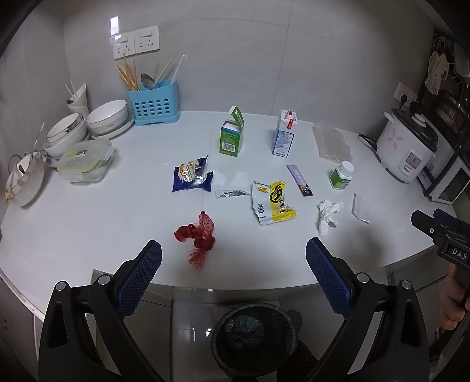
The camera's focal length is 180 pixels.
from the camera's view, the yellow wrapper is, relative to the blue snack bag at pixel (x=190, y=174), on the right.
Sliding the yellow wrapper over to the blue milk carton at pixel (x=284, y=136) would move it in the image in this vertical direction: up.
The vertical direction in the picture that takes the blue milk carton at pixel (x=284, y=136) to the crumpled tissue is down.
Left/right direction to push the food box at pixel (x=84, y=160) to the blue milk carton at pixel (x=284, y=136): right.
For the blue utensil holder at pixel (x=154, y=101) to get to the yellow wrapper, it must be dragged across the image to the right.
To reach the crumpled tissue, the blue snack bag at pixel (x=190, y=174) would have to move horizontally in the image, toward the right.
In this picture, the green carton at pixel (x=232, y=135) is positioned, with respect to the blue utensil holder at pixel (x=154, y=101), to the right.
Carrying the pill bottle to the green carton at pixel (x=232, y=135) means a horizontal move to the left in the frame.
